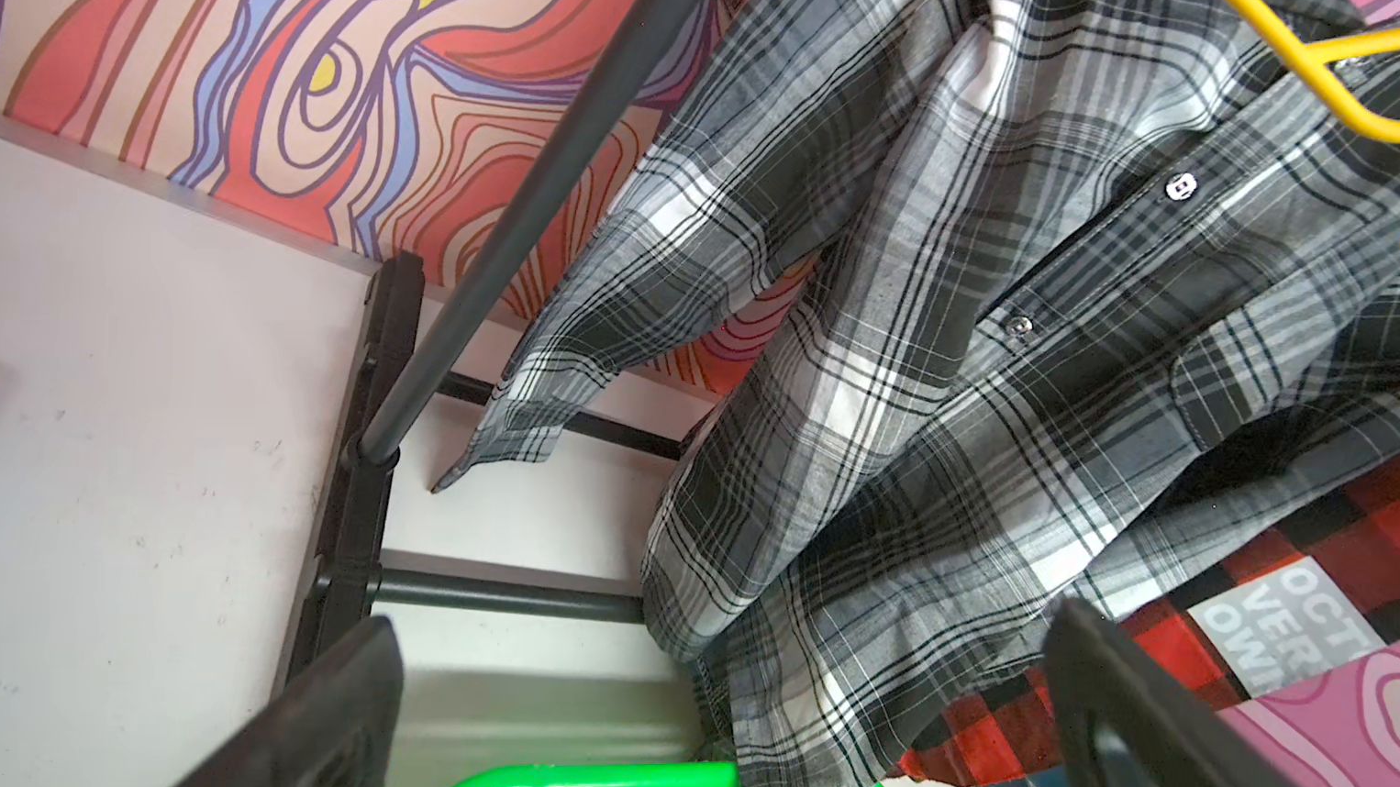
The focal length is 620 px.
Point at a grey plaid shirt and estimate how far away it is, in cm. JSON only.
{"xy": [1120, 329], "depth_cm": 31.8}
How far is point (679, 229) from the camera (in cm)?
38.8
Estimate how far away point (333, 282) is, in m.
0.52
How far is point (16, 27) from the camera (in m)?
0.41
